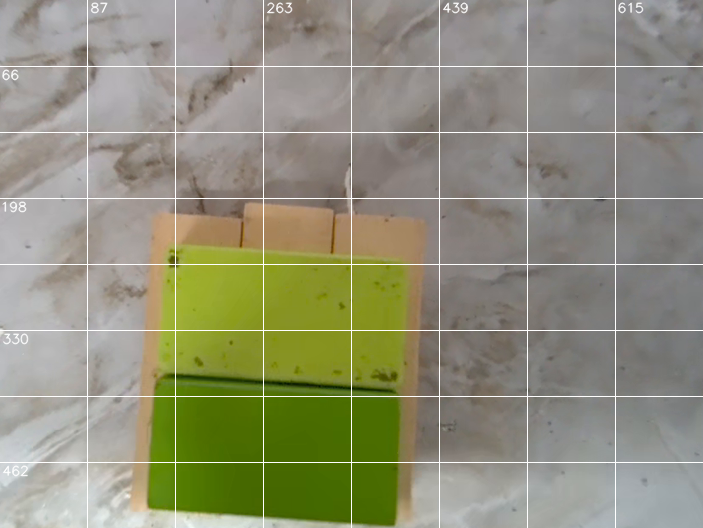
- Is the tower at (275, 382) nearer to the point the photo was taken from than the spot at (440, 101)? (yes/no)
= yes
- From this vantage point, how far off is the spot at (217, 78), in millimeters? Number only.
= 171
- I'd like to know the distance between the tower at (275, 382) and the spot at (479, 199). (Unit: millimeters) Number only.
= 82
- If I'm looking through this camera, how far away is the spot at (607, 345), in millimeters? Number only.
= 180
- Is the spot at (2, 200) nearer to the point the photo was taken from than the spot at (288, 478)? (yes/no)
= no
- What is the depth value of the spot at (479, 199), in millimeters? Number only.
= 179
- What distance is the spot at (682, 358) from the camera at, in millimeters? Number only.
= 182
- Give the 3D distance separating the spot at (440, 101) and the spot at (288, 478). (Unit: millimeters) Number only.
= 111
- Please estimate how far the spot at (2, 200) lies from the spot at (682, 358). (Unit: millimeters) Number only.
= 205
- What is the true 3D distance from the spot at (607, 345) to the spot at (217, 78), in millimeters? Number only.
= 136
